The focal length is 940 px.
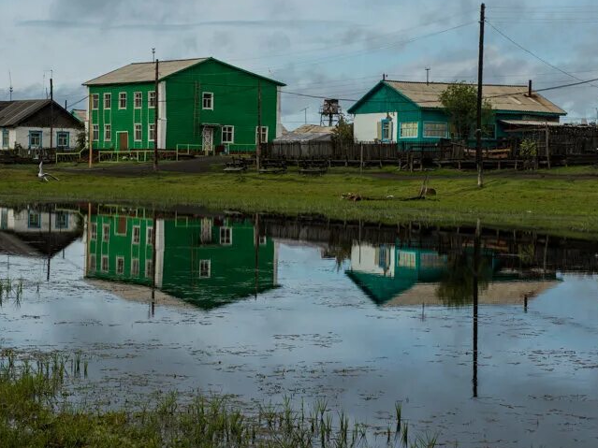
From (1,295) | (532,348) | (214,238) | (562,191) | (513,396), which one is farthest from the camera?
(562,191)

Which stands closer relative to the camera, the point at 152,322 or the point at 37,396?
the point at 37,396

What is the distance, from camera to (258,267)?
2307 centimetres

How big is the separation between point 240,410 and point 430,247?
18.3m

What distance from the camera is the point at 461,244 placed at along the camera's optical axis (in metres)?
28.5

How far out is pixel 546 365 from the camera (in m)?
12.9

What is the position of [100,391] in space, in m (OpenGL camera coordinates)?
(-2.25, -1.90, -10.59)

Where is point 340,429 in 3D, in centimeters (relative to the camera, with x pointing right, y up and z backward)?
(41, -206, -950)

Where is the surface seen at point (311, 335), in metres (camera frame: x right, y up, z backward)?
(0.19, -1.74, -14.71)

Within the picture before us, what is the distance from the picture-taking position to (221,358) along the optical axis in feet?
41.8

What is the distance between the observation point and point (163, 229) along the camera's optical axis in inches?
1282

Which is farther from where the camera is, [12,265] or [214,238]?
[214,238]

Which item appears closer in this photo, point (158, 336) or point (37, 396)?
point (37, 396)

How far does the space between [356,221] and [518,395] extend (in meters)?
26.2

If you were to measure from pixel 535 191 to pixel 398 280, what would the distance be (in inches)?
1045

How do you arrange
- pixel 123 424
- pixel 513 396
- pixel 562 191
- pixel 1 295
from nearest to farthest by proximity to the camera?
pixel 123 424
pixel 513 396
pixel 1 295
pixel 562 191

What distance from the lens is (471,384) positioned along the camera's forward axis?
11.7m

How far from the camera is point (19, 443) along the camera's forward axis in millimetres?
8199

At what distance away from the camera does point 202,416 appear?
9.32 meters

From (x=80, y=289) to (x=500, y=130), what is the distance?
194ft

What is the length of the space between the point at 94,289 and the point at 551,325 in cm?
894

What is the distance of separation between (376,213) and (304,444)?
3169cm

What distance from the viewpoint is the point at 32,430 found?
8691 mm
